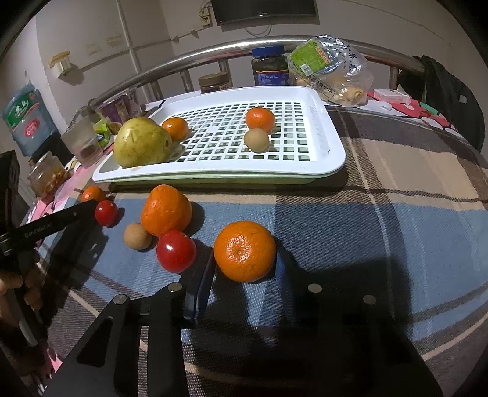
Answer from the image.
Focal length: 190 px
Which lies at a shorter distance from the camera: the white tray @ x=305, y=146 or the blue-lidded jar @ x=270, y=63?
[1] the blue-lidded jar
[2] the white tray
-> [2]
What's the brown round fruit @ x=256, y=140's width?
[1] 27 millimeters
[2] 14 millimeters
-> [1]
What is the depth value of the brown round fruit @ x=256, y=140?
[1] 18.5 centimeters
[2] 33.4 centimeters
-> [1]
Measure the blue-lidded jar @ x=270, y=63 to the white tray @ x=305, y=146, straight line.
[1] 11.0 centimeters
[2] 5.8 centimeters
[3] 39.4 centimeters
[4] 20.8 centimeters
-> [4]
